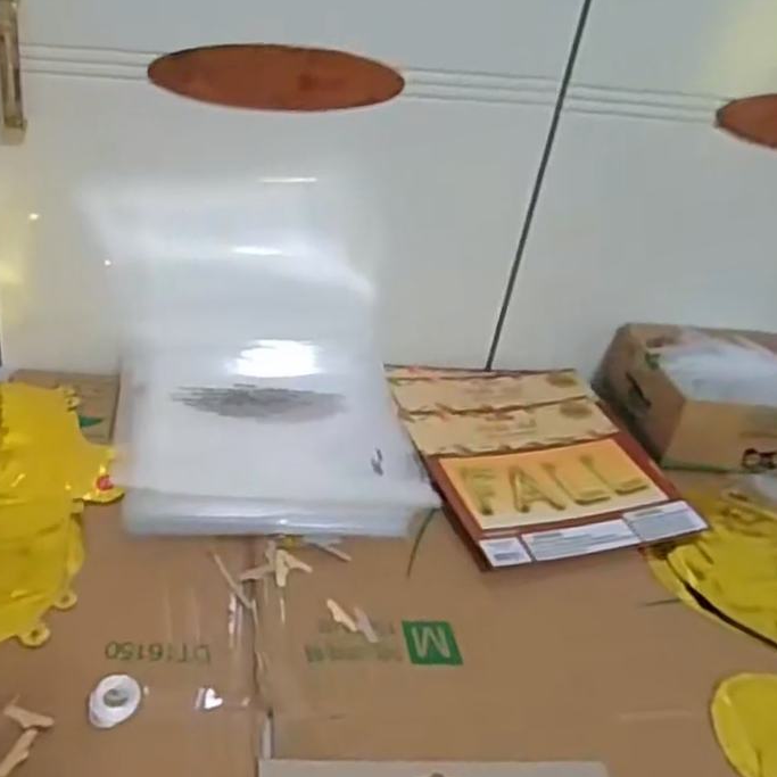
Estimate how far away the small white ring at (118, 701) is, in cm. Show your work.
Edges: (87, 701), (141, 701)
Actual size ≈ 3.0 cm
Apparent size = 141 - 87 = 54 px
Focal length ≈ 820 px
Depth = focal length * actual size / apparent size = 820 * 3.0 / 54 = 45.6 cm
